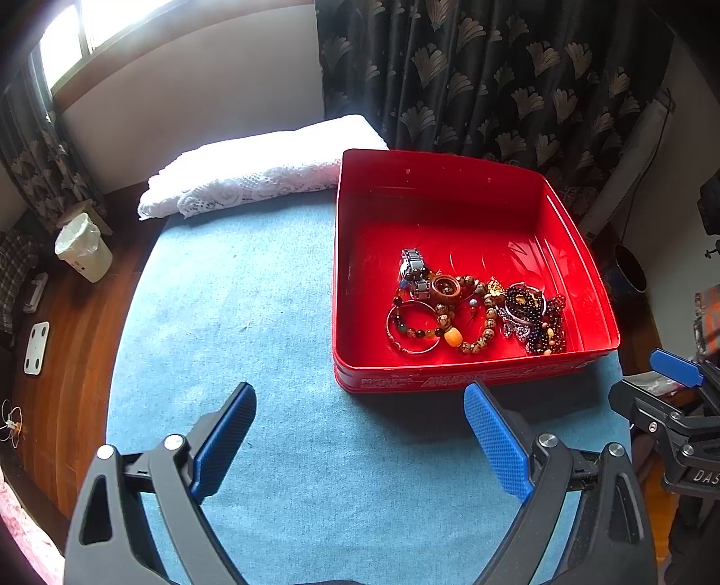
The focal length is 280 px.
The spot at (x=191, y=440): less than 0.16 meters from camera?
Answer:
yes
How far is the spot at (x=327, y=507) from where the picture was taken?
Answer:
about 0.168 meters
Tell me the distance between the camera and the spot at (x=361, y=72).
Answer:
about 0.595 meters
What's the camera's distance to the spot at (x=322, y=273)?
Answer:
about 0.265 meters
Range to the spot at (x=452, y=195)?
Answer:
about 0.312 meters
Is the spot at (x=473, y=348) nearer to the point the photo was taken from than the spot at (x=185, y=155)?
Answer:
yes
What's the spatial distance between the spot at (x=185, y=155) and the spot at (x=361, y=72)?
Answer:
about 0.593 meters
